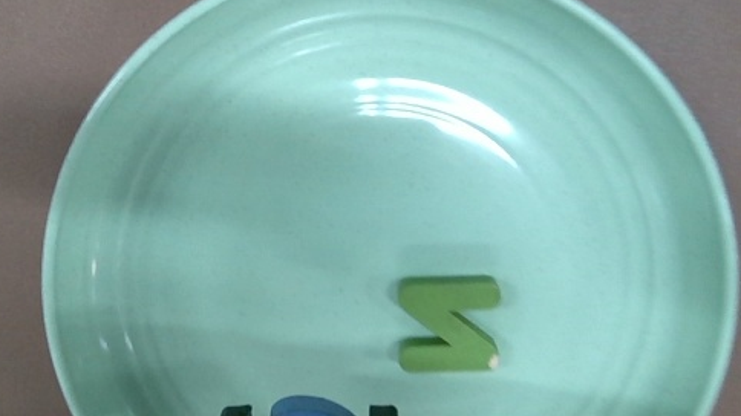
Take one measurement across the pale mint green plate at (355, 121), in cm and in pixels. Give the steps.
Actual span ≈ 19.0 cm
Edge pixels: (54, 204), (736, 258)
Apparent span = √((736 - 54)² + (258 - 204)²) = 684 px
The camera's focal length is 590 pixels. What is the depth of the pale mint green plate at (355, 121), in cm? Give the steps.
Depth = focal length × actual span / apparent span = 590 × 19.0 / 684 = 16.4 cm
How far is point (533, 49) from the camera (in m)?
0.166
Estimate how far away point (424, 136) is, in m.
0.178
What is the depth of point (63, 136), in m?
0.187
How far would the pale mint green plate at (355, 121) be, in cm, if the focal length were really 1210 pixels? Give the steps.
Depth = focal length × actual span / apparent span = 1210 × 19.0 / 684 = 33.6 cm
